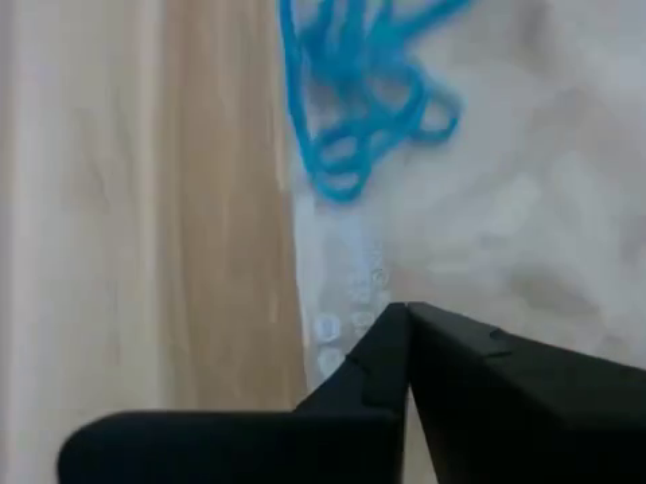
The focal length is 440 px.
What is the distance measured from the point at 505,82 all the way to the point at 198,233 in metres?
0.104

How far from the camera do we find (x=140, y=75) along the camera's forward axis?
150mm

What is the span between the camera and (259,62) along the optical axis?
143 mm

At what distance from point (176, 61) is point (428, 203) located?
3.74 inches

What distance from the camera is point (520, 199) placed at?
0.122m

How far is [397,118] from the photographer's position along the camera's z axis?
0.132 m

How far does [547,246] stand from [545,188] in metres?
0.017

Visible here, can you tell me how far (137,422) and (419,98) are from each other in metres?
0.120

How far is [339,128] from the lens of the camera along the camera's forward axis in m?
0.135

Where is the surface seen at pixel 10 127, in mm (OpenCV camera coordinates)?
(-104, -38, 155)

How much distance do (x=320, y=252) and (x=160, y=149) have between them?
0.062 meters

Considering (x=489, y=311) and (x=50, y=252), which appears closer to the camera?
(x=489, y=311)

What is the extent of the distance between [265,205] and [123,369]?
0.213 ft

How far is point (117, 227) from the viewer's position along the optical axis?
14.3cm

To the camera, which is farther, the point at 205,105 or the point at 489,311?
the point at 205,105

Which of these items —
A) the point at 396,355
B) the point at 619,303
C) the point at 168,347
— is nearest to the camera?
the point at 396,355

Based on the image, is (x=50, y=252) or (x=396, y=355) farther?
(x=50, y=252)

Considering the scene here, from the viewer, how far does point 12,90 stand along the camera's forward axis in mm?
157

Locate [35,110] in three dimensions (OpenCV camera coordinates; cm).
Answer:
(-9.5, -4.4, 15.4)

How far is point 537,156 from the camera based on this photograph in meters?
0.123

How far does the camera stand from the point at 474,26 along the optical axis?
13.2 cm

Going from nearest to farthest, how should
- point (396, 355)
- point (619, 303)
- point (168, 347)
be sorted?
point (396, 355)
point (619, 303)
point (168, 347)

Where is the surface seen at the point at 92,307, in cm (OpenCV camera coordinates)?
(-7.0, 2.0, 14.0)
